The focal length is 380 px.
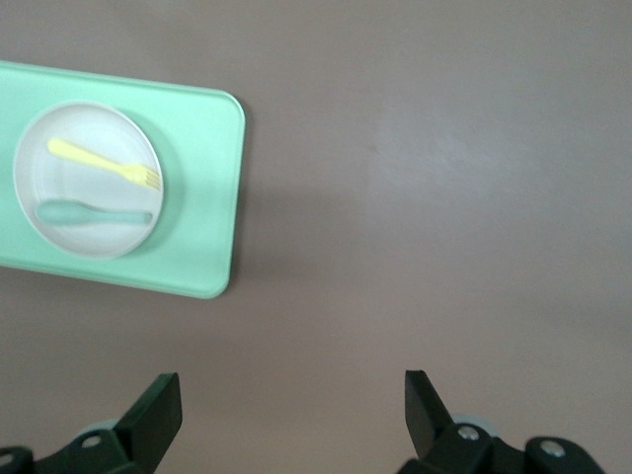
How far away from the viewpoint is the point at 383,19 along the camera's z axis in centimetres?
44.7

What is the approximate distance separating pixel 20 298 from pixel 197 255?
27.9 centimetres

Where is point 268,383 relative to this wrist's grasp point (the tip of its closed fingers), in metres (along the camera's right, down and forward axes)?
(-0.060, 0.144, 0.370)

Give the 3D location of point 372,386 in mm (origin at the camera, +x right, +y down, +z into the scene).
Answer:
(74, 203, 522)

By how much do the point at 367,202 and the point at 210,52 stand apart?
0.27m

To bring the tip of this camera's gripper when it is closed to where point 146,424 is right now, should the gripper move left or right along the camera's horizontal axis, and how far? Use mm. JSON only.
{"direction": "left", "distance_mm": 43}

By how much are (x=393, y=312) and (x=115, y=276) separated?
1.254 ft

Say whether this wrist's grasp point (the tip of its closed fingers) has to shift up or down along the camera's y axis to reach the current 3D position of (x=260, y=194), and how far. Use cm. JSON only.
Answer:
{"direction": "up", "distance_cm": 11.7}

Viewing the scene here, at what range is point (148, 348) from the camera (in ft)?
1.77

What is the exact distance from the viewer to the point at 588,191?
0.46m

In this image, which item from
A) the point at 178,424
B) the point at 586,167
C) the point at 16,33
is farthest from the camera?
the point at 16,33

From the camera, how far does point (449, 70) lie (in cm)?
45.0

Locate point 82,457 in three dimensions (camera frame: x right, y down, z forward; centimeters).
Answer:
(-6.1, 5.6, 9.7)

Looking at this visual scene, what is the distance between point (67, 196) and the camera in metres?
0.51

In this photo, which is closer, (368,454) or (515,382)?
(515,382)

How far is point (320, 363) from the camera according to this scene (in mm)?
523

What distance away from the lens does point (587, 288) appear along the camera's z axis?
47.8cm

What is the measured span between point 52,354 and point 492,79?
70.2 centimetres

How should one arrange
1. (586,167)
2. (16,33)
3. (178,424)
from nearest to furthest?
(178,424), (586,167), (16,33)

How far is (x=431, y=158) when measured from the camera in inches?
18.43

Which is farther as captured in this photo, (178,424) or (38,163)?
(38,163)

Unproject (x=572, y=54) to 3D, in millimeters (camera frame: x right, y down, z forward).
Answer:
(293, -212, 437)

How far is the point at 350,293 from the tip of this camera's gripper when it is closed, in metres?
0.34

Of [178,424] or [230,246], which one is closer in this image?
[178,424]

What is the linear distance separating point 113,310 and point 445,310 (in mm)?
458

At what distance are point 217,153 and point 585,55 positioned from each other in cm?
45.0

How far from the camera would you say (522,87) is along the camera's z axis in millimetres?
447
